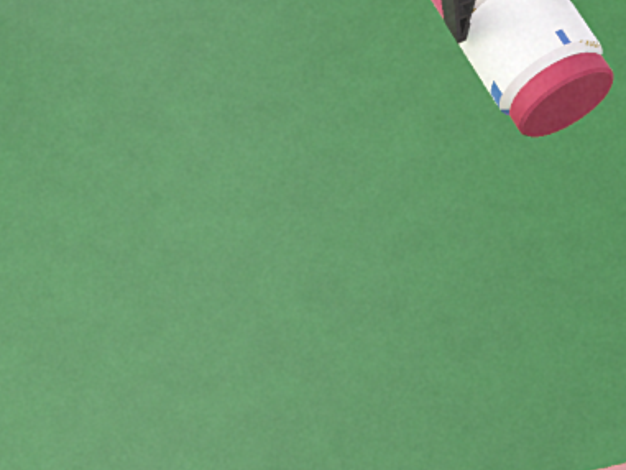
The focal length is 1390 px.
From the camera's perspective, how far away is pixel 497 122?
7.339 feet

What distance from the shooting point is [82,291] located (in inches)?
80.74

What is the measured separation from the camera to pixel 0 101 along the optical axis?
2.41 meters

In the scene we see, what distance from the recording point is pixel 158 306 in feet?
6.60

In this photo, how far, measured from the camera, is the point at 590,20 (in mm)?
2415

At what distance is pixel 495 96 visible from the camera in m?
0.80

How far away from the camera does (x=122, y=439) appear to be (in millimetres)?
1842
